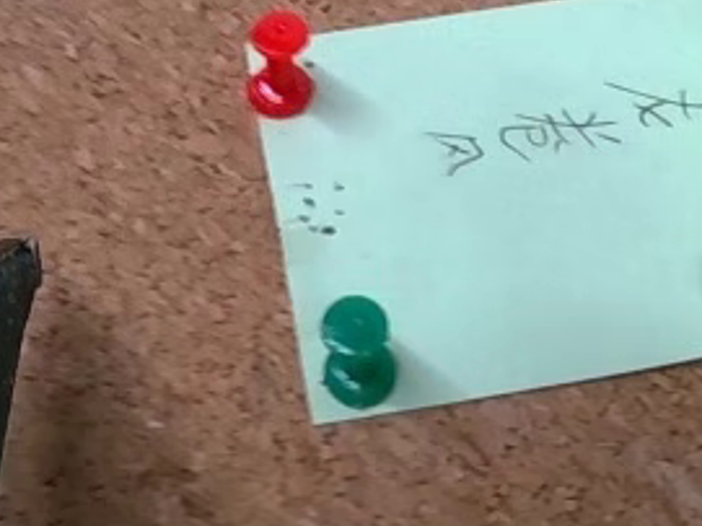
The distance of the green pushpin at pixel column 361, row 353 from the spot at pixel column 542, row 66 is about 50 mm.
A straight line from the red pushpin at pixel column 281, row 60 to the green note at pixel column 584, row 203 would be 39 mm long.
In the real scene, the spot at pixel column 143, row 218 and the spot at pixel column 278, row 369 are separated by 24 mm, point to point.
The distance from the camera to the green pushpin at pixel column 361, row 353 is 102 mm.
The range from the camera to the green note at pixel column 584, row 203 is 121 mm.
